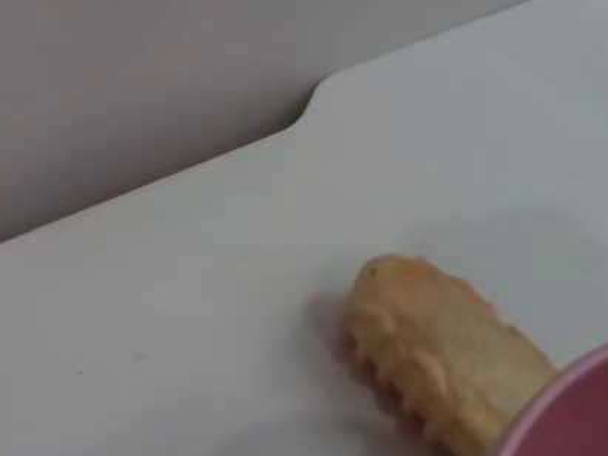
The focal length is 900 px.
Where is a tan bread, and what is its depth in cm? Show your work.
Location: (462, 367)
Edges: (398, 388), (481, 299)
Apparent span = √((481 - 398)² + (388 - 299)²) = 122 px
True span ≈ 5.1 cm
Depth = focal length · true span / apparent span = 900 · 5.1 / 122 = 37.6 cm
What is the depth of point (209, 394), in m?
0.364
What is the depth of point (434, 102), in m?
0.511
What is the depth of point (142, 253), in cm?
40.8
